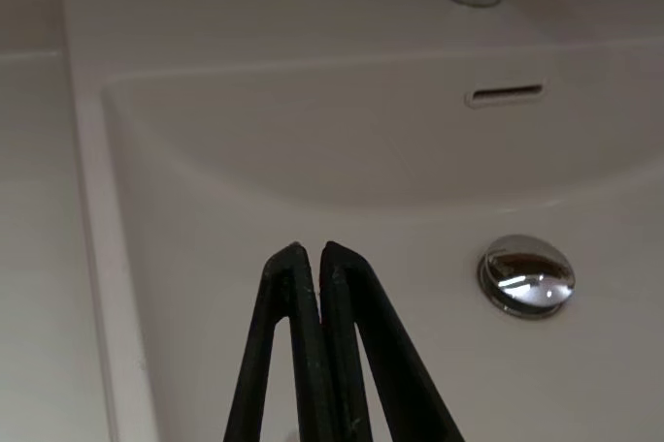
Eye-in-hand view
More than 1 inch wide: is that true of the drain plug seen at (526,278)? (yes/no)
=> Yes
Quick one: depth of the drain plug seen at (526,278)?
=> 17.9 inches
